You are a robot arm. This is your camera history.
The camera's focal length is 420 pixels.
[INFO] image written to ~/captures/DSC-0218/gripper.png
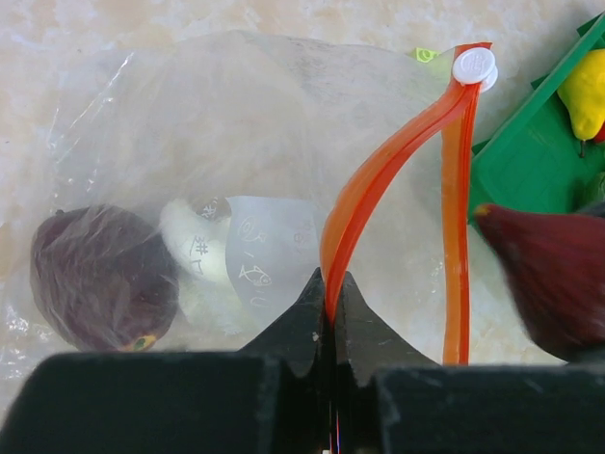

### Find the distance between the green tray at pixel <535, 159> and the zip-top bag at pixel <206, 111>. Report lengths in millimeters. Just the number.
339

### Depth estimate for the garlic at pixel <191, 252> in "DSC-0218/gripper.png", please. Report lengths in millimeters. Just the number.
288

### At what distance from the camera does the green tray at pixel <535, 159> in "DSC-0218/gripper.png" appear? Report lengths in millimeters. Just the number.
427

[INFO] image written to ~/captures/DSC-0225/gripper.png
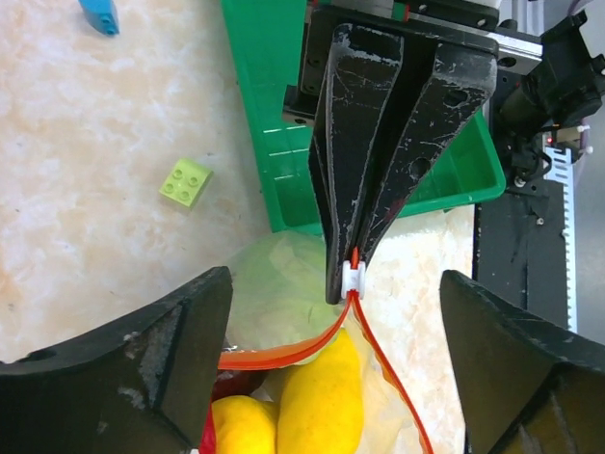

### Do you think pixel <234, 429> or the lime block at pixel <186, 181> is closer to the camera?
pixel <234, 429>

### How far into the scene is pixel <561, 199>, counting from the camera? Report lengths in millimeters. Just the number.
489

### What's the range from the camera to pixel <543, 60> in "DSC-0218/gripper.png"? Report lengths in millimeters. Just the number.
460

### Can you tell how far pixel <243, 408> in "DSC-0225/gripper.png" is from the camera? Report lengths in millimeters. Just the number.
289

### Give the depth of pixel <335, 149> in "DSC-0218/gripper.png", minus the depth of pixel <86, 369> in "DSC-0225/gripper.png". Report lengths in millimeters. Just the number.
286

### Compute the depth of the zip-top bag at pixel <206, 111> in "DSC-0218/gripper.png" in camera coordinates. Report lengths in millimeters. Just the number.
322

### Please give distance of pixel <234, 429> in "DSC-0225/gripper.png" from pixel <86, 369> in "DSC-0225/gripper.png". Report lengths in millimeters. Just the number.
238

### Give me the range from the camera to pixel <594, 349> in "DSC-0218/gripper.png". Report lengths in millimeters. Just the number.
117

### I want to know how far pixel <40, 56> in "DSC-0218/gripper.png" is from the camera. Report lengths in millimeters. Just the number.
292

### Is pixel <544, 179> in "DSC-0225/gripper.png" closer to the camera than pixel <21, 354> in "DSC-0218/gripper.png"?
no

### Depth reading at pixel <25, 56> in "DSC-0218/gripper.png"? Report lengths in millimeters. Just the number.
288

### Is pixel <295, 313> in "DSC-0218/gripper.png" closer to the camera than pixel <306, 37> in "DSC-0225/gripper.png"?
yes

